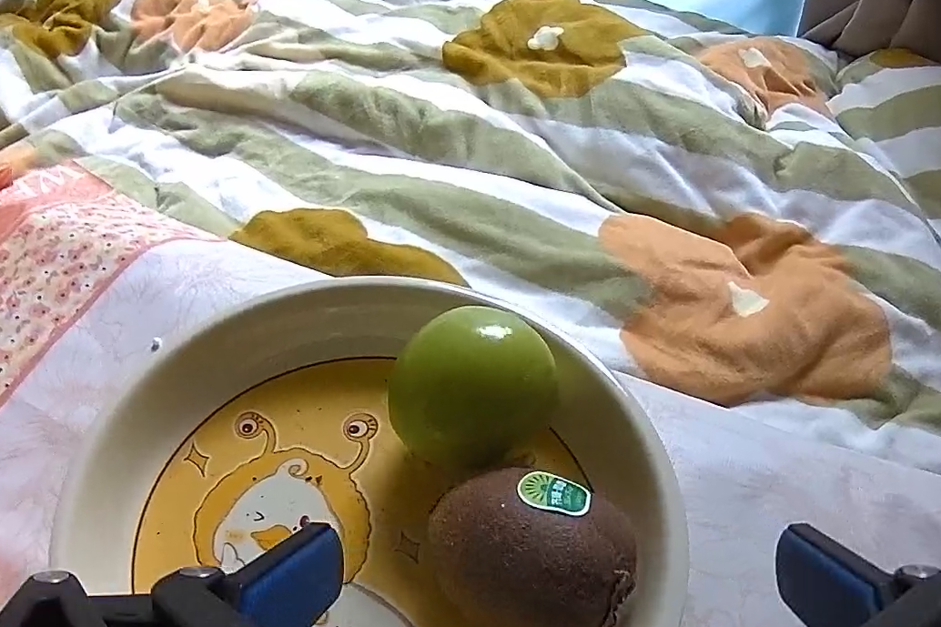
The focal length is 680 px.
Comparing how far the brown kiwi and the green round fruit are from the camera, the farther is the green round fruit.
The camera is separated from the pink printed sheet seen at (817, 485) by 25.4 centimeters.
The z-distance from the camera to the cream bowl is 18.9 centimeters.
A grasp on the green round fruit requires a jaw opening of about 5.6 centimeters.
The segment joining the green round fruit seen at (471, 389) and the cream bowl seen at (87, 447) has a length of 13.5 centimeters.
